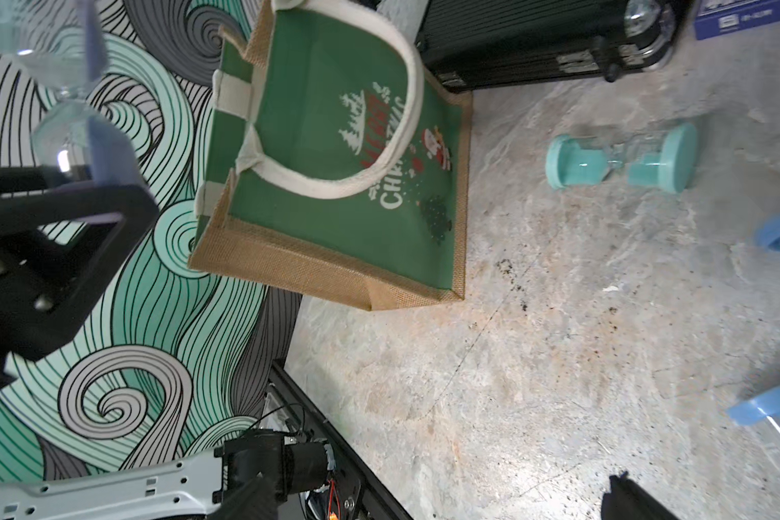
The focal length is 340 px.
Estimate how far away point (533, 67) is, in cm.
34.2
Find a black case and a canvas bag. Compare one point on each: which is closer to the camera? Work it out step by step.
Black case: pixel (487, 43), depth ≈ 35.0 cm
Canvas bag: pixel (334, 193), depth ≈ 25.4 cm
Depths: 25.4 < 35.0
Closer: canvas bag
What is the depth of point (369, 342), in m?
0.51
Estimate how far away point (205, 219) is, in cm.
33.3
